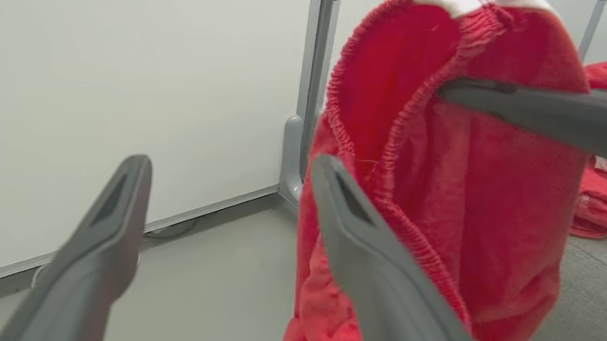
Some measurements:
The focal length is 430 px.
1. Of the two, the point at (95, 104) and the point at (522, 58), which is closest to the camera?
The point at (522, 58).
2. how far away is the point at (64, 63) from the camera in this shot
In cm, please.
54.8 cm.
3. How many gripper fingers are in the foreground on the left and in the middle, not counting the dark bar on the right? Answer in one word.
Two
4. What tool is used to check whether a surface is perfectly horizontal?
A spirit level
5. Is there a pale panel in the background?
Yes, there is.
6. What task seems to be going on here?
A robot seems to be handling a piece of red fabric.
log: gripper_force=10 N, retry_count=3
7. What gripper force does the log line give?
10 N
